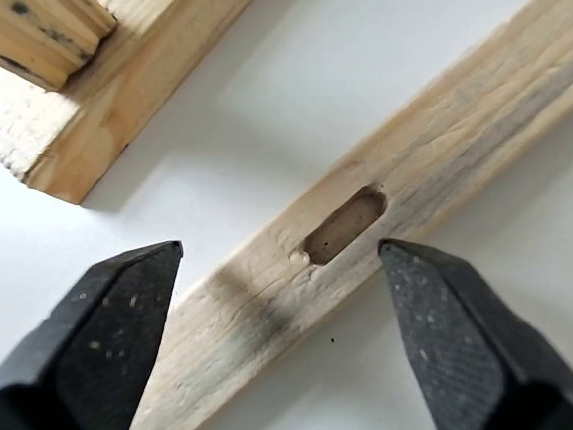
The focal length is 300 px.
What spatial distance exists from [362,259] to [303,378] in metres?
0.047

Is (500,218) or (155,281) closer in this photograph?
(155,281)

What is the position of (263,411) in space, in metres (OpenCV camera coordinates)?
(-0.008, 0.070, 0.104)

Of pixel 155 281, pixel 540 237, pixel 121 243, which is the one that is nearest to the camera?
pixel 155 281

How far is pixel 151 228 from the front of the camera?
0.416 ft

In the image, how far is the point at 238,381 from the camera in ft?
0.325

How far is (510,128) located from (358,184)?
0.053 metres

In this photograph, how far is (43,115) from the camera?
0.114m

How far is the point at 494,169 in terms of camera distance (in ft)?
0.331

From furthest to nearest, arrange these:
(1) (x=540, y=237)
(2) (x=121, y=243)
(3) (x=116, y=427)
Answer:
1. (2) (x=121, y=243)
2. (1) (x=540, y=237)
3. (3) (x=116, y=427)

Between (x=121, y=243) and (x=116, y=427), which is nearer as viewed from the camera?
(x=116, y=427)

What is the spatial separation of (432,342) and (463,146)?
0.069 meters

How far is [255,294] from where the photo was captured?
0.105 metres

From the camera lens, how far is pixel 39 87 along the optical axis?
112mm

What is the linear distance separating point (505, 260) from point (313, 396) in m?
0.082

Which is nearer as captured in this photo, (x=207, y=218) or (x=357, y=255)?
(x=357, y=255)

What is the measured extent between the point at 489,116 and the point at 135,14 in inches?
5.27

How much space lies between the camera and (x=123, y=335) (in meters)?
0.065

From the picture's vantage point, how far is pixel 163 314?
0.084 m

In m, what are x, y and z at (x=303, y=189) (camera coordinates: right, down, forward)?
(0.007, -0.010, 0.121)

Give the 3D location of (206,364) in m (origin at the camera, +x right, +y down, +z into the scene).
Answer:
(-0.028, 0.052, 0.102)

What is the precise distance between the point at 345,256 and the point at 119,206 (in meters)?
0.098

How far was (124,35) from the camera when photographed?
11.7 cm
